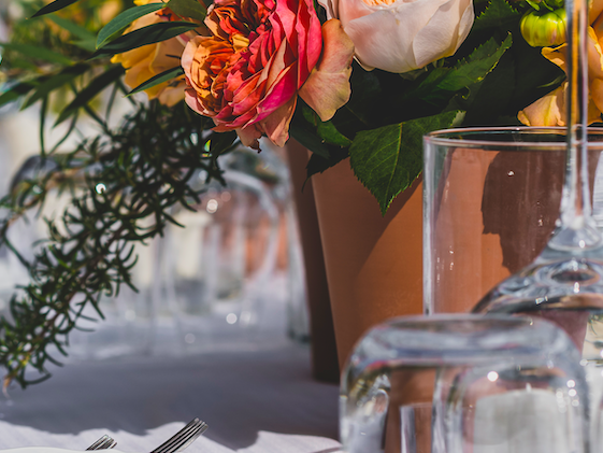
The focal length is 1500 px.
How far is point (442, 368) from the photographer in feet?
2.11

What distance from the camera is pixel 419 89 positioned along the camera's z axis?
2.80 ft

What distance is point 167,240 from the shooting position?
50.2 inches

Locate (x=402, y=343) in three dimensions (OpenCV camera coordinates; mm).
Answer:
(41, 47, 617)

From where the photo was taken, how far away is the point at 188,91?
84cm

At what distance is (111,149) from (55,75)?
66 mm

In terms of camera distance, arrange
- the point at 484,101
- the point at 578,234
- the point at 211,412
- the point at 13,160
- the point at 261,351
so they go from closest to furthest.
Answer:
the point at 578,234 < the point at 484,101 < the point at 211,412 < the point at 261,351 < the point at 13,160

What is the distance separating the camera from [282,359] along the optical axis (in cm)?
120

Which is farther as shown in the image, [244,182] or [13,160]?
[13,160]

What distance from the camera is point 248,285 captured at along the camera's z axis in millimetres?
1316

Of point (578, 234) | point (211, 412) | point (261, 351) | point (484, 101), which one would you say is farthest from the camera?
point (261, 351)

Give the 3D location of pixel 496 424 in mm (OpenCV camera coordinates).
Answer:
(83, 85, 660)

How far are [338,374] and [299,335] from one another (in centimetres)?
14

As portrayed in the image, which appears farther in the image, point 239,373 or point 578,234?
point 239,373

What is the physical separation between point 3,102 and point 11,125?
69cm

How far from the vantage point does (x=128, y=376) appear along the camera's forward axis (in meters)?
1.14

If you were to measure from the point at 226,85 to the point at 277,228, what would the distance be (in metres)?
0.53

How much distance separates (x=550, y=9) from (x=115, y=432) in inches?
15.3

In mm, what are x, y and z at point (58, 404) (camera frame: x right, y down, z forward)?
(-171, 125, 1049)

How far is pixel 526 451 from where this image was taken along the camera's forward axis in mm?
655

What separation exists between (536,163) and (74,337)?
22.4 inches

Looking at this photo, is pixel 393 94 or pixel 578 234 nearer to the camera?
pixel 578 234

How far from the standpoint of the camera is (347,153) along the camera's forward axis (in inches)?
34.8
